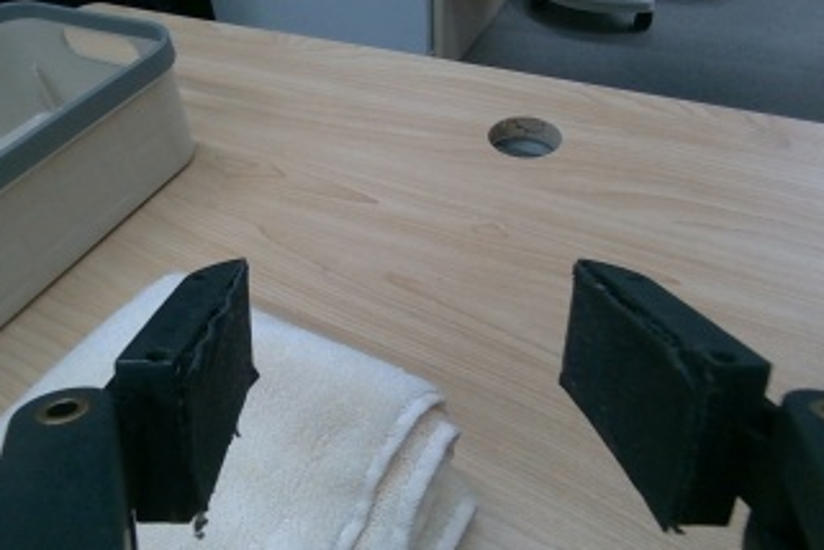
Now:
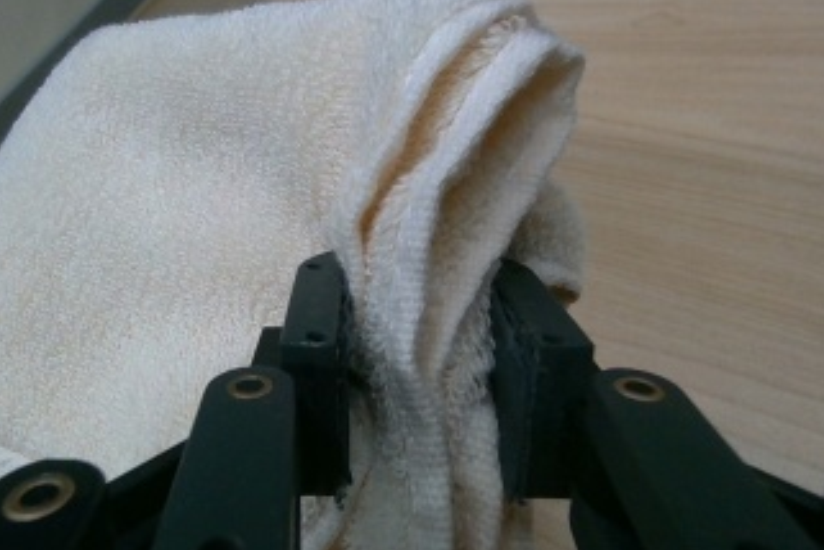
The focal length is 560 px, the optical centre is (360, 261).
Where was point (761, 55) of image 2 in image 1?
[553, 274]
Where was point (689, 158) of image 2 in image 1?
[496, 346]
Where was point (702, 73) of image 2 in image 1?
[514, 279]
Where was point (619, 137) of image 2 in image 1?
[451, 320]
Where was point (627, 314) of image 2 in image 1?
hidden
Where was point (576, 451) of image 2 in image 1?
on the gripper
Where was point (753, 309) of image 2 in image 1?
[521, 473]
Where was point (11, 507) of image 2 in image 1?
on the gripper
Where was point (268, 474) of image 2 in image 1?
on the gripper
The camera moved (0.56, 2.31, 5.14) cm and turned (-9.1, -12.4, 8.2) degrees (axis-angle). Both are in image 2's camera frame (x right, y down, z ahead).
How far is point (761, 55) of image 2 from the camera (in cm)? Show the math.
In image 1: (553, 274)
Lens distortion: small
Without the rotation = (553, 274) rotated by (9.1, 12.4, -8.2) degrees = (699, 140)
Parallax in y = 140 - 55 = 85 px
Pixels from centre = 140 - 261 = -121 px
Depth = (focal length × move down - pixels from centre × move ahead) / parallax = (560 × 2.31 - (-121) × 5.14) / 85 = (1293.6 - (-621.94)) / 85 = 1915.54 / 85 = 22.5 cm
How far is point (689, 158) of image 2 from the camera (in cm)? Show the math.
In image 1: (496, 346)
Lens distortion: small
Without the rotation = (496, 346) rotated by (9.1, 12.4, -8.2) degrees = (637, 229)
Parallax in y = 229 - 158 = 71 px
Pixels from centre = 229 - 261 = -32 px
Depth = (focal length × move down - pixels from centre × move ahead) / parallax = (560 × 2.31 - (-32) × 5.14) / 71 = (1293.6 - (-164.48)) / 71 = 1458.08 / 71 = 20.5 cm
